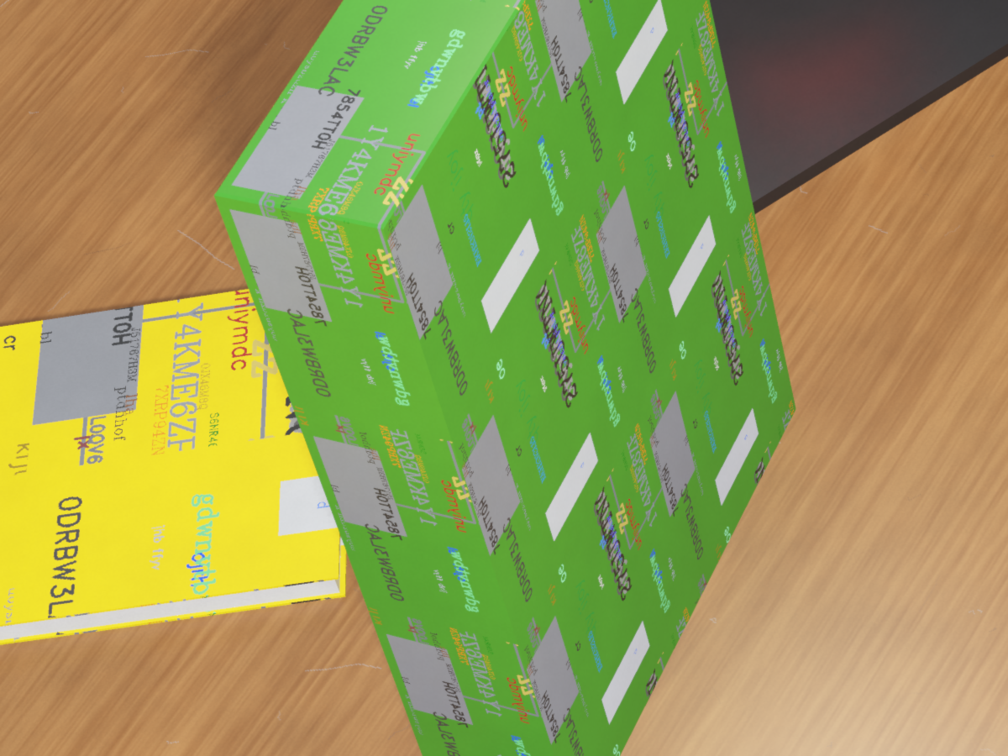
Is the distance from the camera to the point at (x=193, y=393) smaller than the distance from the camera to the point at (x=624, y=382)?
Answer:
no
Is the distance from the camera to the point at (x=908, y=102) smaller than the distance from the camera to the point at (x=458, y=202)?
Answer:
no
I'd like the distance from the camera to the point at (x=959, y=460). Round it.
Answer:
approximately 1.2m
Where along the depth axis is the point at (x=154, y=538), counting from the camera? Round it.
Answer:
approximately 1.3m
